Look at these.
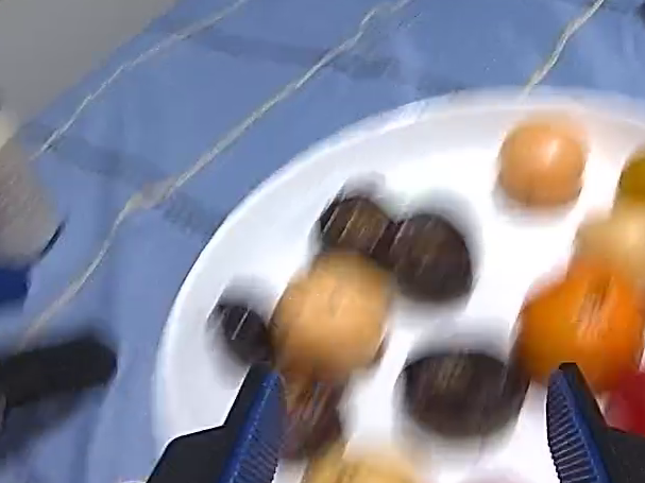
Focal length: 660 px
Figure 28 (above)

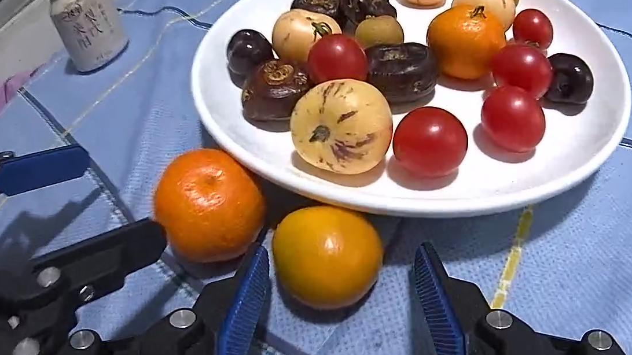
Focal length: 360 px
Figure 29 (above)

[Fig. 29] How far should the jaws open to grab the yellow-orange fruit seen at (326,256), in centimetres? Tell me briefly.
The yellow-orange fruit seen at (326,256) has a width of 3.8 centimetres.
